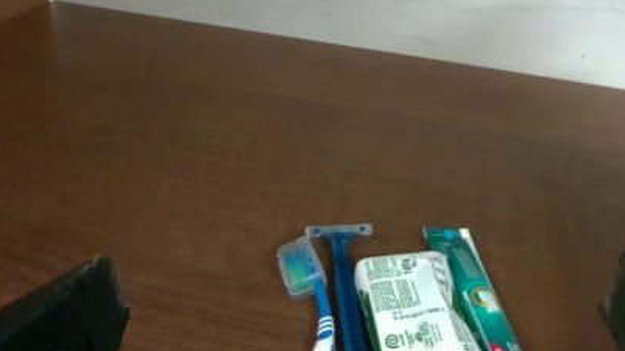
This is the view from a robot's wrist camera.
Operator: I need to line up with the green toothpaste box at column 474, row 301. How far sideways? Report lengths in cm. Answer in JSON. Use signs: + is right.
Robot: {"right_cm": 6}
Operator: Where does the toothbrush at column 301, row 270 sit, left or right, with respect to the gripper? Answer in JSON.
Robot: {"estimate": "left"}
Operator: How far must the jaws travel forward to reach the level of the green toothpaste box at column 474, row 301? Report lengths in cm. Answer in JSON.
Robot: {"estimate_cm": 14}
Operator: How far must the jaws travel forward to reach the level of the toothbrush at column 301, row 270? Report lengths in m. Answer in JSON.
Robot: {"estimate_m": 0.16}
